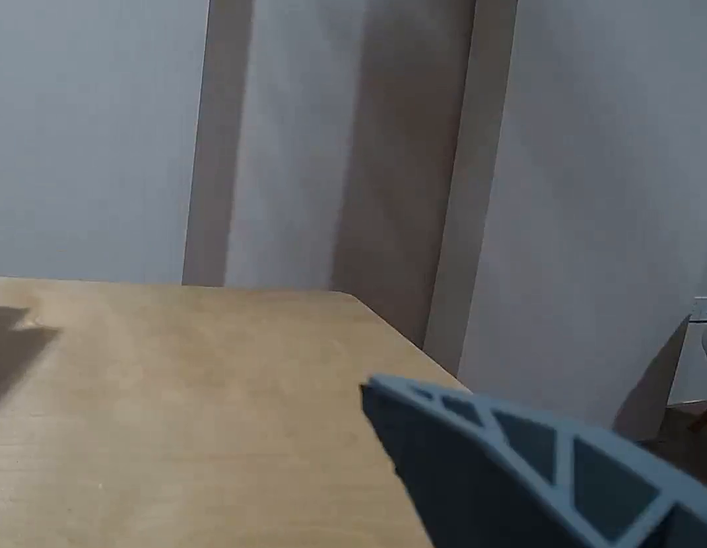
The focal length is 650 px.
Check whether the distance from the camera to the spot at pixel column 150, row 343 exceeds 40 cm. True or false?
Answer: True.
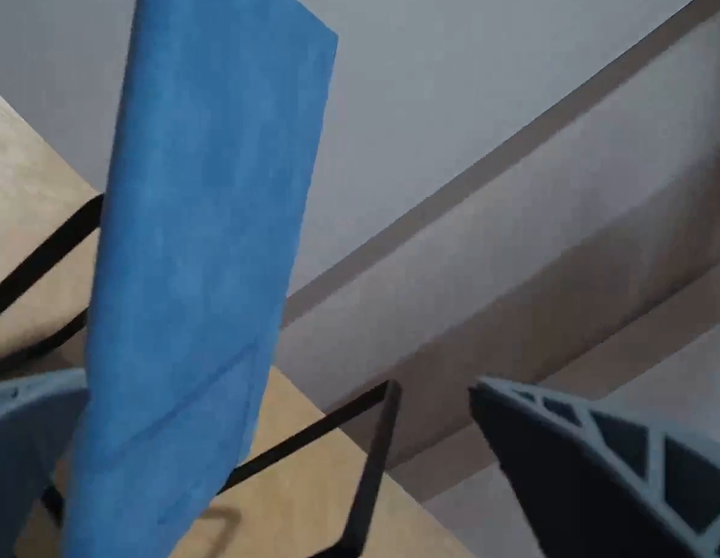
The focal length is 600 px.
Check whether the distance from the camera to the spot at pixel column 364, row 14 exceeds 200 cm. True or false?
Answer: False.
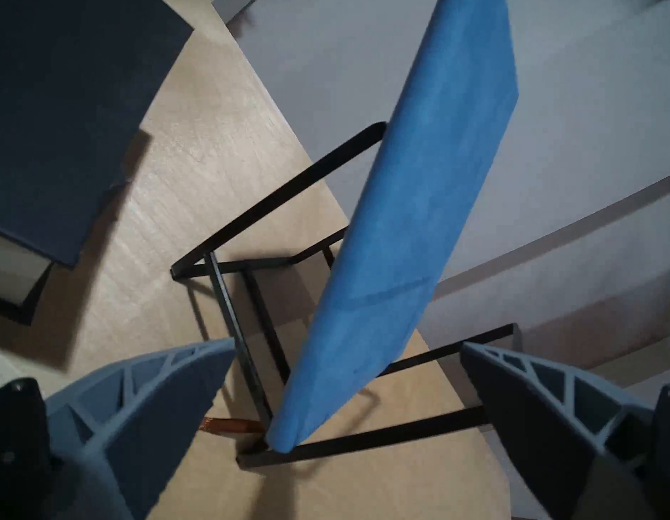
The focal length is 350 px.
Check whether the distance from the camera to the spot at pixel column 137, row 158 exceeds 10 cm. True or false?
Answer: True.
